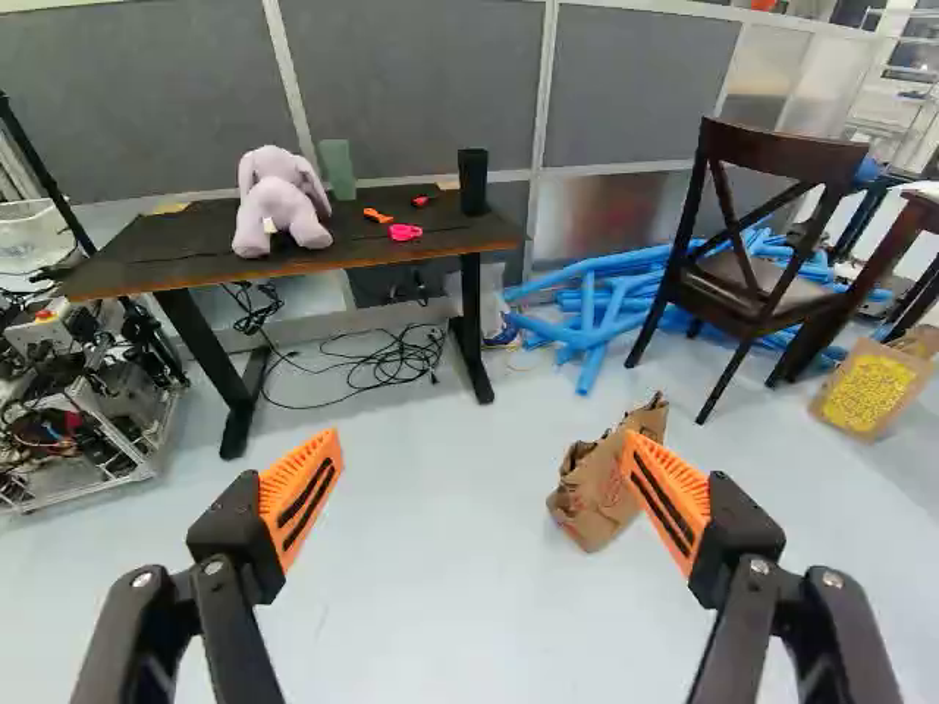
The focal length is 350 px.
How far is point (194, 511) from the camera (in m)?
1.035
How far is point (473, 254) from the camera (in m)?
1.159
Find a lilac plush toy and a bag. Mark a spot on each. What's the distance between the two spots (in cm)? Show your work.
Lilac plush toy: pixel (276, 203), depth: about 83.1 cm
Bag: pixel (590, 492), depth: about 85.0 cm
Offset across the image: about 102.6 cm
Depth offset = 85.0 - 83.1 = 1.9 cm
Total distance = sqrt(offset across the image^2 + depth offset^2) = sqrt(102.6^2 + 1.9^2) = 102.6 cm
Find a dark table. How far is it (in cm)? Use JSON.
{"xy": [134, 263], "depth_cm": 84.3}
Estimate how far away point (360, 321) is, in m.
1.683
